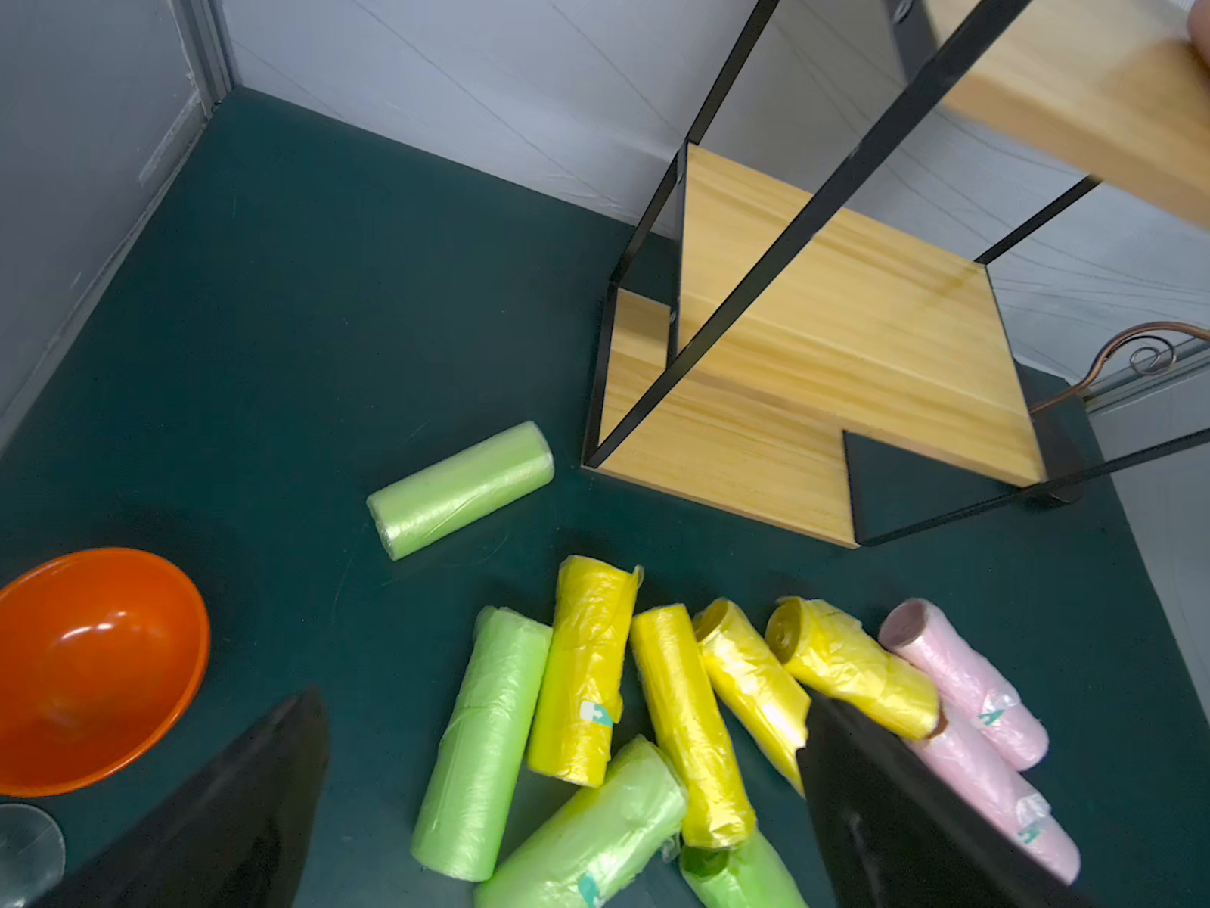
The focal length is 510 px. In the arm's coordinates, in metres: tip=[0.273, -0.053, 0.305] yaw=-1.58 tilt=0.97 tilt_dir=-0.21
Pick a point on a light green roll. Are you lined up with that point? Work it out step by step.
Light green roll: pixel (481, 748)
Where the gripper would land if it went straight down: (450, 720)
Error right in the image ≈ 0.019 m
Error up in the image ≈ -0.015 m
Image right, in the arm's axes = (cos(yaw), sin(yaw)) = (cos(-1.58), sin(-1.58)) = (-0.009, -1.000)
Image up, in the arm's axes = (-sin(yaw), cos(yaw)) = (1.000, -0.009)
Move = error right × image right + error up × image up = 0.019 × (-0.009, -1.000) + (-0.015) × (1.000, -0.009) = (-0.015, -0.019) m
New position = tip + move = (0.273, -0.053) + (-0.015, -0.019) = (0.258, -0.072) m
Length of the move = √((-0.015)² + (-0.019)²) = 0.024 m
Lined up (within 0.02 m)? 0.024 ≥ 0.02, so no
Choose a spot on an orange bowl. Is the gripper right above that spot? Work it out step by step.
Orange bowl: pixel (72, 673)
Where the gripper would land if it went straight down: (450, 720)
Error right in the image ≈ -0.210 m
Error up in the image ≈ 0.022 m
Image right, in the arm's axes = (cos(yaw), sin(yaw)) = (cos(-1.58), sin(-1.58)) = (-0.009, -1.000)
Image up, in the arm's axes = (-sin(yaw), cos(yaw)) = (1.000, -0.009)
Move = error right × image right + error up × image up = -0.210 × (-0.009, -1.000) + 0.022 × (1.000, -0.009) = (0.024, 0.210) m
New position = tip + move = (0.273, -0.053) + (0.024, 0.210) = (0.297, 0.157) m
Length of the move = √(0.024² + 0.210²) = 0.211 m
Lined up (within 0.02 m)? 0.211 ≥ 0.02, so no
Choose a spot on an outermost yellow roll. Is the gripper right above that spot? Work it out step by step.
Outermost yellow roll: pixel (693, 739)
Where the gripper would land if it went straight down: (450, 720)
Error right in the image ≈ 0.159 m
Error up in the image ≈ -0.011 m
Image right, in the arm's axes = (cos(yaw), sin(yaw)) = (cos(-1.58), sin(-1.58)) = (-0.009, -1.000)
Image up, in the arm's axes = (-sin(yaw), cos(yaw)) = (1.000, -0.009)
Move = error right × image right + error up × image up = 0.159 × (-0.009, -1.000) + (-0.011) × (1.000, -0.009) = (-0.012, -0.159) m
New position = tip + move = (0.273, -0.053) + (-0.012, -0.159) = (0.261, -0.212) m
Length of the move = √((-0.012)² + (-0.159)²) = 0.159 m
Lined up (within 0.02 m)? 0.159 ≥ 0.02, so no
